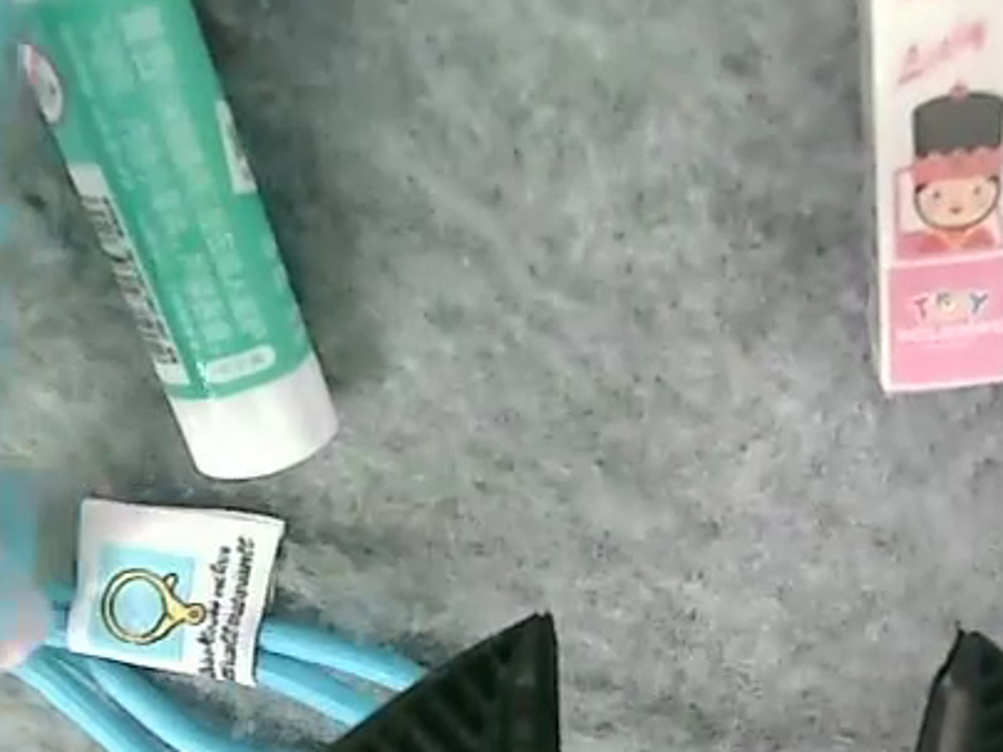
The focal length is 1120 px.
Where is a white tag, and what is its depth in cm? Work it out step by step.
Pixel: (172, 579)
Edges: (78, 571), (267, 602)
Span in the image = √((267 - 78)² + (602 - 571)²) = 192 px
Physical span ≈ 3.0 cm
Depth = focal length × physical span / span in the image = 1120 × 3.0 / 192 = 17.5 cm
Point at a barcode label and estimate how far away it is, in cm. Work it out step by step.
Pixel: (90, 182)
Edges: (82, 165), (176, 383)
Span in the image = √((176 - 82)² + (383 - 165)²) = 237 px
Physical span ≈ 2.9 cm
Depth = focal length × physical span / span in the image = 1120 × 2.9 / 237 = 13.7 cm
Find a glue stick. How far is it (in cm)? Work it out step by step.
Pixel: (117, 65)
Edges: (82, 201), (242, 147)
Span in the image = √((242 - 82)² + (201 - 147)²) = 169 px
Physical span ≈ 2.0 cm
Depth = focal length × physical span / span in the image = 1120 × 2.0 / 169 = 13.3 cm
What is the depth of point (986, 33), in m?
0.123
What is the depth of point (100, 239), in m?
0.153
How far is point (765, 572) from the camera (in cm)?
17.6
